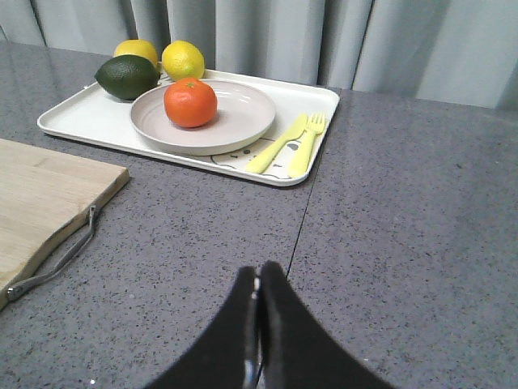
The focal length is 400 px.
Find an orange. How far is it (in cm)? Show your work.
Position in the image: (189, 99)
Edges: (163, 102), (216, 102)
Span in pixels = 216 − 163 = 53 px
Physical span ≈ 6.9 cm
Depth = focal length × physical span ÷ span in pixels = 400 × 6.9 ÷ 53 = 52.1 cm
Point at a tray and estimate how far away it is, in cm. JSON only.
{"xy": [92, 117], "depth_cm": 57.2}
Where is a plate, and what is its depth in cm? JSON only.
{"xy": [245, 115], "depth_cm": 59.2}
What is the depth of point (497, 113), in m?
0.627
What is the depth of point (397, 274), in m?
0.363
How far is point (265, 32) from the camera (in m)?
0.691
